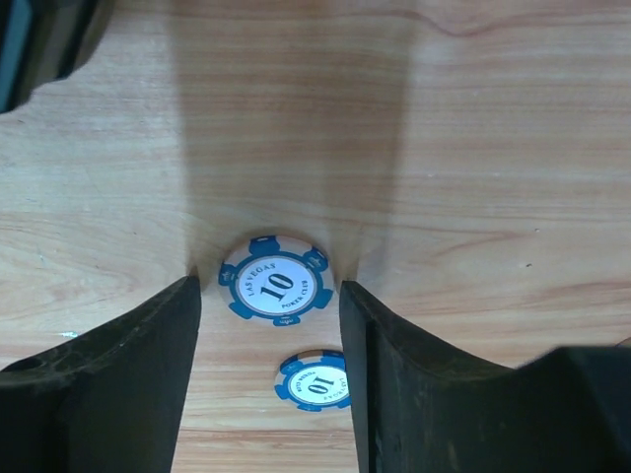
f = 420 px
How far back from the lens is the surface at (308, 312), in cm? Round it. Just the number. 15
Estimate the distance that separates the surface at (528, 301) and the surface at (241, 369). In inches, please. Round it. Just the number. 5
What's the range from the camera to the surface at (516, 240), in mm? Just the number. 143
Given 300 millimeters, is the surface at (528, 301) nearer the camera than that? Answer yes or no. Yes
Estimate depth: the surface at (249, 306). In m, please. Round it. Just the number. 0.15
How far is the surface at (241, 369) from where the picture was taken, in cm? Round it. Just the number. 18
